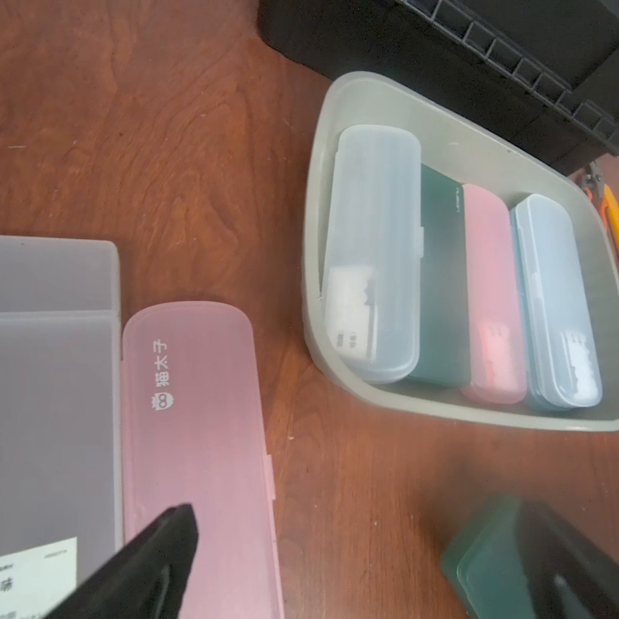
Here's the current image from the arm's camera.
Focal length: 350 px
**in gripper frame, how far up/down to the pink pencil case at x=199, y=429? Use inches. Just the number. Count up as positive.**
-2.3

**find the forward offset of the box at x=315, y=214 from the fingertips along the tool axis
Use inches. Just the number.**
6.5

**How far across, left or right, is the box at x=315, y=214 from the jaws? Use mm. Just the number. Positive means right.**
-28

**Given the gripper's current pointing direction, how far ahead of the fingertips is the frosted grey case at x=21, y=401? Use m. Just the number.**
0.071

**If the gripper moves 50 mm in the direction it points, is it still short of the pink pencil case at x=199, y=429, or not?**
yes

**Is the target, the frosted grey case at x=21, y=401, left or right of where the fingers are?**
left

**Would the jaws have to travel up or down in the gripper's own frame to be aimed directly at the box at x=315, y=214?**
up

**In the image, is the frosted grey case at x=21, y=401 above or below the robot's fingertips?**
above

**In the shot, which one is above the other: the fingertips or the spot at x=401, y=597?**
the fingertips

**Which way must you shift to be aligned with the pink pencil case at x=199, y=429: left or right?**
left

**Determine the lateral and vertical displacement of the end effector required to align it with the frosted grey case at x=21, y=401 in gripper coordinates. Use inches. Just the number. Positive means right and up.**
(-6.5, -0.8)

